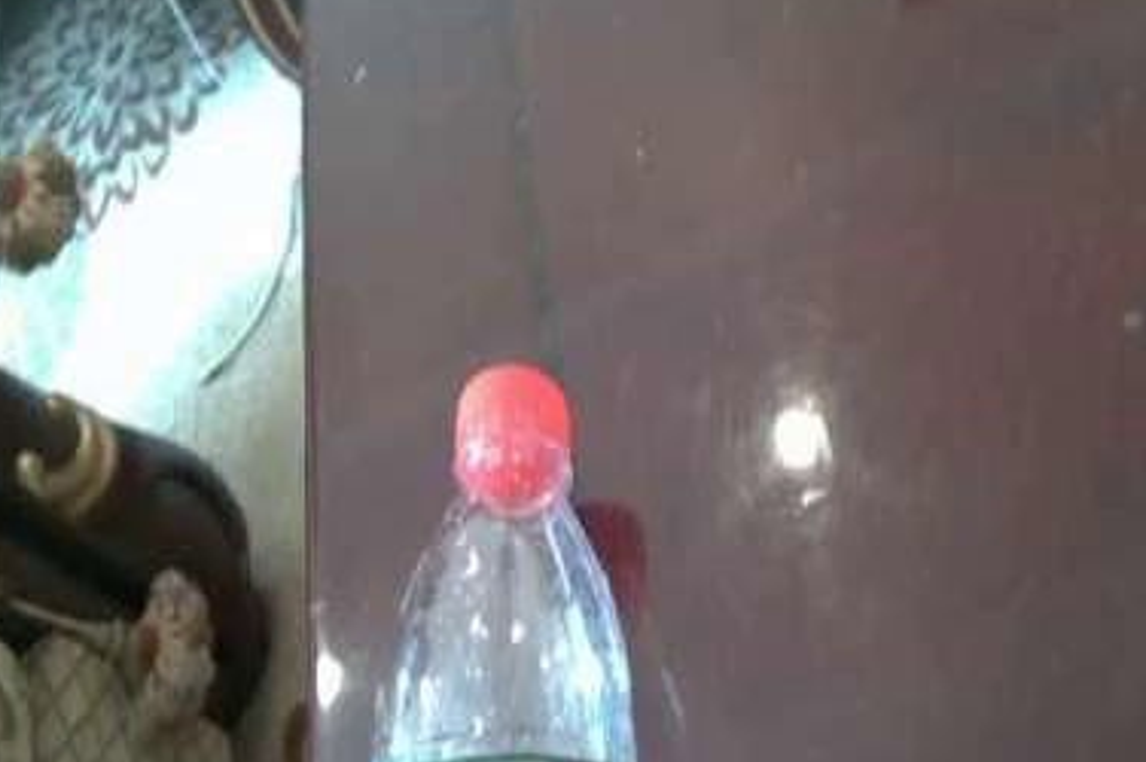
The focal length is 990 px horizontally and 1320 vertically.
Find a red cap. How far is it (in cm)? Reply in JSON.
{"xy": [513, 422], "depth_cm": 26.0}
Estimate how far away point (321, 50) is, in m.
0.437
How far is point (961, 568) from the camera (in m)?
0.245
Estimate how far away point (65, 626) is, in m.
0.741
